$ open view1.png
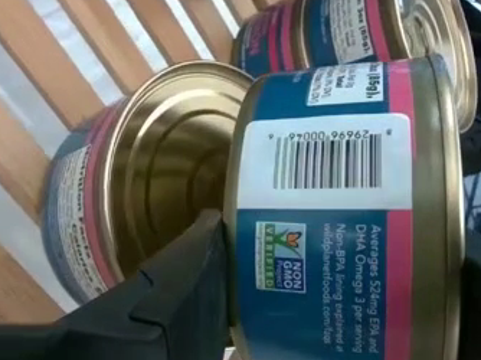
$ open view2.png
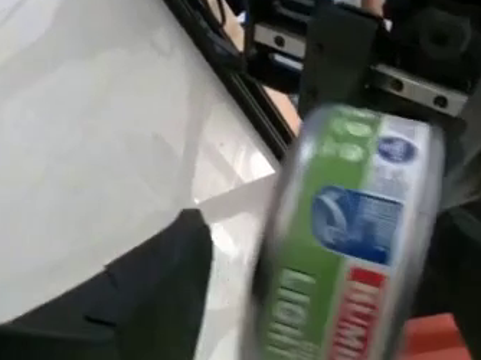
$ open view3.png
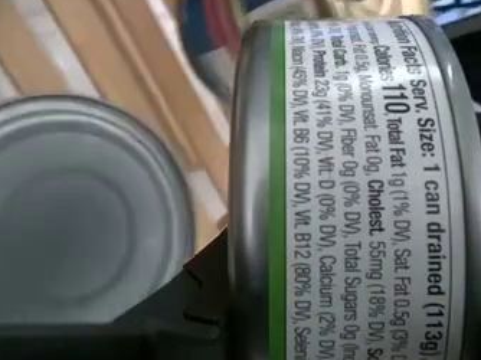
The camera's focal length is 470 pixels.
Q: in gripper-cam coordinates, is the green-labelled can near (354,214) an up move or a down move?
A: up
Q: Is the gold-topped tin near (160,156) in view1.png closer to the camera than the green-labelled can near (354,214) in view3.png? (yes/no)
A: no
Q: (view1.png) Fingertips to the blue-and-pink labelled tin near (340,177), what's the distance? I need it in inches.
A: 1.1 inches
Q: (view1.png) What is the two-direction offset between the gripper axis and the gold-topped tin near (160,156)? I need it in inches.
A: 1.7 inches left; 0.4 inches up
